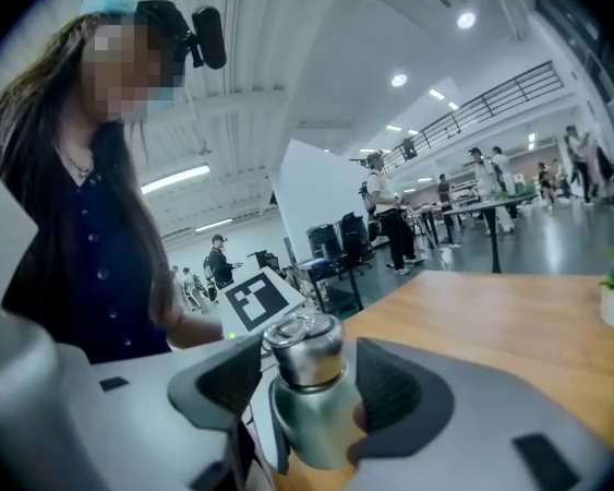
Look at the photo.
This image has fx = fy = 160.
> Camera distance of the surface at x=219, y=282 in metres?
2.31
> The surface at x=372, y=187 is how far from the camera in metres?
1.83
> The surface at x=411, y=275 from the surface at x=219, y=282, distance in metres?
2.79
